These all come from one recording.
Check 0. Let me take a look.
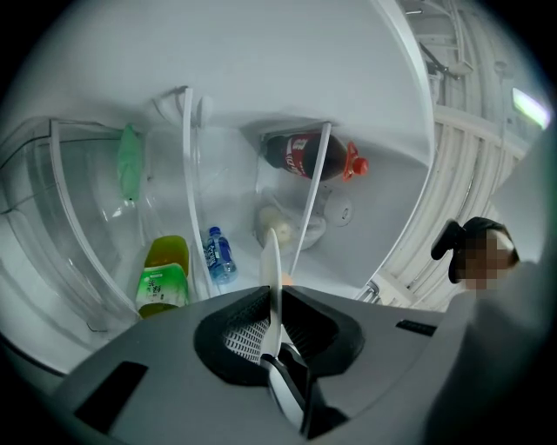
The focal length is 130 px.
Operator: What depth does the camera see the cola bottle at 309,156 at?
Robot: 9.2 inches.
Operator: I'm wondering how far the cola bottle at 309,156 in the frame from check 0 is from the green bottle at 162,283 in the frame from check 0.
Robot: 15.0 inches.
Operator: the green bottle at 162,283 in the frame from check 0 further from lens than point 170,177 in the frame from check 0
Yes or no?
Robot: No.
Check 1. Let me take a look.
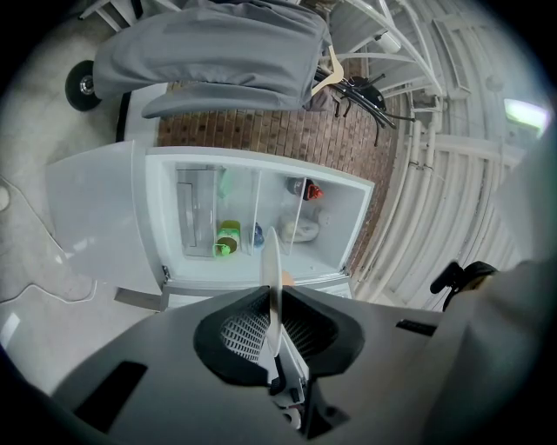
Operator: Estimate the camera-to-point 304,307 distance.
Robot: 3.0 inches.
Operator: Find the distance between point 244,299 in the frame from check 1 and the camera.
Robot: 3.1 inches.
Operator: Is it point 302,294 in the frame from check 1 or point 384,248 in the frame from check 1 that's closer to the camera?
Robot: Point 302,294 in the frame from check 1.
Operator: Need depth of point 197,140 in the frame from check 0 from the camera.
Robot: 11.7 inches.
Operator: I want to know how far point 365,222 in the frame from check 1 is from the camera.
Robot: 19.0 inches.
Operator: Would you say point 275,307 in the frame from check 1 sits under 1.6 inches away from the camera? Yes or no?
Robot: No.
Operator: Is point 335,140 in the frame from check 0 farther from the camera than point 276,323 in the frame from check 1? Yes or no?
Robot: Yes.
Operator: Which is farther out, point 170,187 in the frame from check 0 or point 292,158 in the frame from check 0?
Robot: Point 170,187 in the frame from check 0.
